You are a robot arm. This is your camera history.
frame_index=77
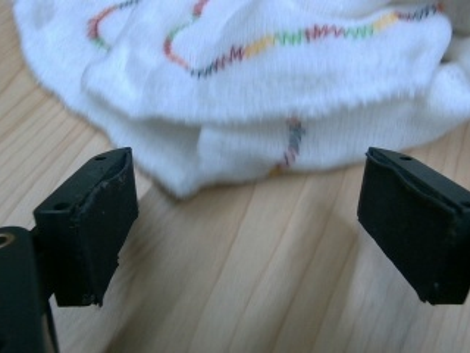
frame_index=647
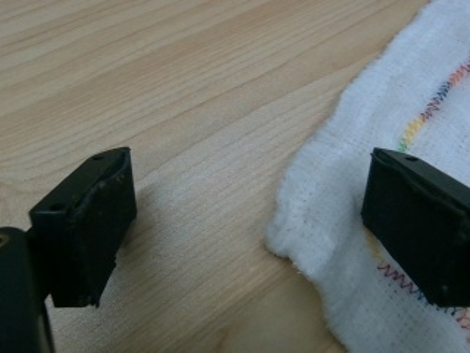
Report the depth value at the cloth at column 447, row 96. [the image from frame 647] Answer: That's 128mm.
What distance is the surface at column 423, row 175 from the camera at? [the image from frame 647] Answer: Depth: 75mm.
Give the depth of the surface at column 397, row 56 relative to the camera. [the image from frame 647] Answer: Close to 136mm.
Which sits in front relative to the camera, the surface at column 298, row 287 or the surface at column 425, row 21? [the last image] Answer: Going with the surface at column 298, row 287.
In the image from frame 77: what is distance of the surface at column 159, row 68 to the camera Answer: Estimated at 114mm.
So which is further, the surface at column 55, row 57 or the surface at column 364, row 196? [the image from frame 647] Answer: The surface at column 55, row 57 is more distant.
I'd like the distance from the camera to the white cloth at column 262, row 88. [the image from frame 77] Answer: Roughly 96mm from the viewpoint.
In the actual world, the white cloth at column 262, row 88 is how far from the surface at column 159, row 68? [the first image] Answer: My estimate is 42mm.
